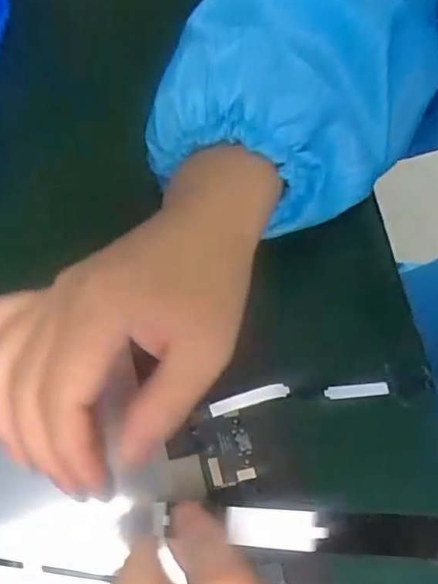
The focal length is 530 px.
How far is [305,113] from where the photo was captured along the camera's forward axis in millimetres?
261

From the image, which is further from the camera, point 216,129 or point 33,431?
point 216,129

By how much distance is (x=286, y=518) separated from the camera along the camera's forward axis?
18.4cm

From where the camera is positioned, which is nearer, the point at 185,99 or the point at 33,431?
the point at 33,431

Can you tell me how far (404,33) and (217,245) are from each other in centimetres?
13.9

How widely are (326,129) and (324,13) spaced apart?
5.3 cm

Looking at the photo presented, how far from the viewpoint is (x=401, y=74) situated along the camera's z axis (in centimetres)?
30.6

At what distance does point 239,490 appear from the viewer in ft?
0.792

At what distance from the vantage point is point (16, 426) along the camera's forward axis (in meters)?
0.195

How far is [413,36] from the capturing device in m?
0.301

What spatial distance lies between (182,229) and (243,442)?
0.333 feet

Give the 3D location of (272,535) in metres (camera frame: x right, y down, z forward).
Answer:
(0.020, 0.088, 0.181)

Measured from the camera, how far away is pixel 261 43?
268 millimetres

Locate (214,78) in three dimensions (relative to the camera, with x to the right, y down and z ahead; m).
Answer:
(-0.006, -0.085, 0.263)

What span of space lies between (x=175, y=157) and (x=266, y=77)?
5.2 cm

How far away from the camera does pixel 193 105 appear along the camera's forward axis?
10.64 inches

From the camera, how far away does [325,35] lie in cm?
28.2

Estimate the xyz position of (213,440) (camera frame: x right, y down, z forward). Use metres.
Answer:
(-0.002, 0.073, 0.248)

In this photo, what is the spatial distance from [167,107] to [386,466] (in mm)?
221

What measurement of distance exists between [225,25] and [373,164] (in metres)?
0.091
